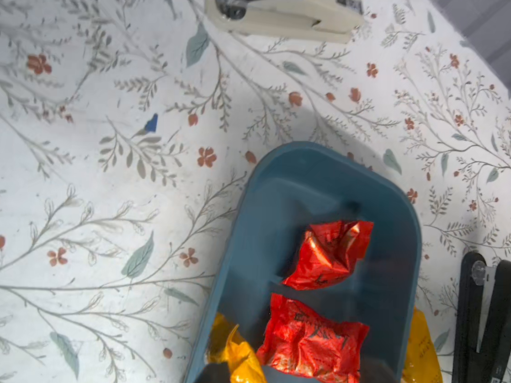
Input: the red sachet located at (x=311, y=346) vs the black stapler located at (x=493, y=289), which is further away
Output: black stapler
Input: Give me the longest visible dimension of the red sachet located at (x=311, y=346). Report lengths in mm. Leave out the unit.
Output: 79
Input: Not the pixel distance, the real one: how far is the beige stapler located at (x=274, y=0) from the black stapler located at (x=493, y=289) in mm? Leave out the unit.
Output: 362
